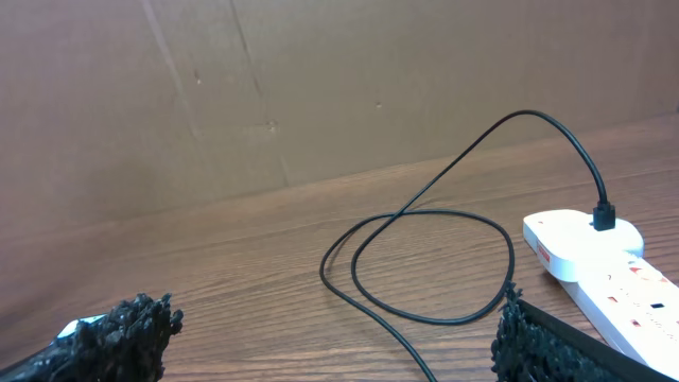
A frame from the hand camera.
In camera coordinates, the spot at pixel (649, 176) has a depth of 42.1cm.
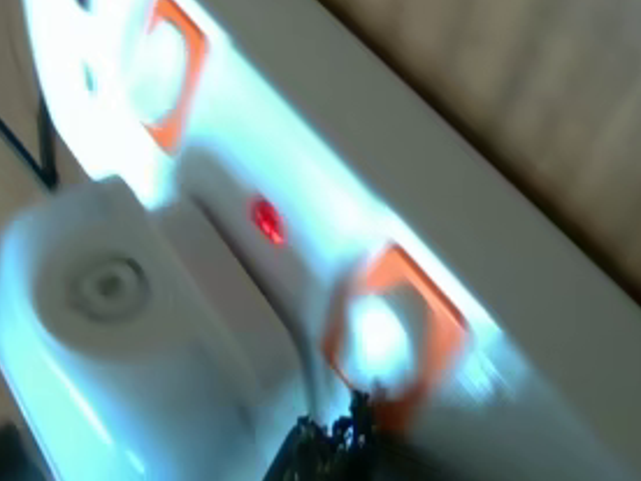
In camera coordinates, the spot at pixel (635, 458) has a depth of 7.5cm.
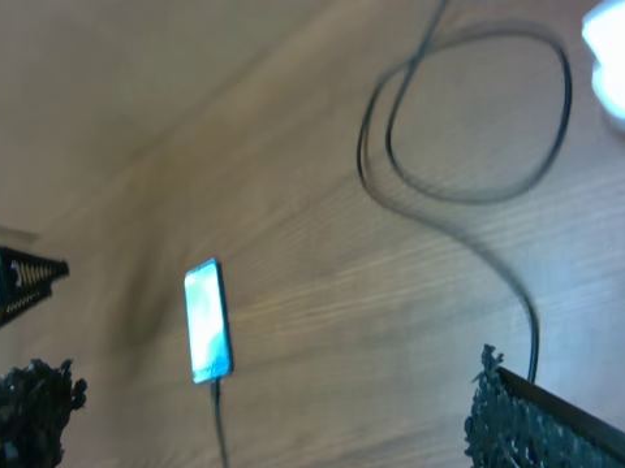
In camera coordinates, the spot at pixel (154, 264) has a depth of 70.7cm.
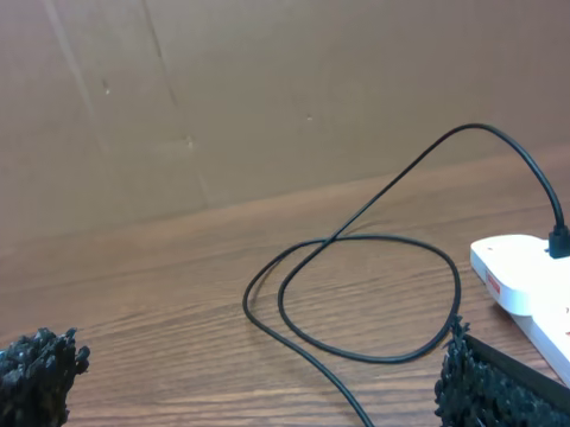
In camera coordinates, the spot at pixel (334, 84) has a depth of 57.1cm.
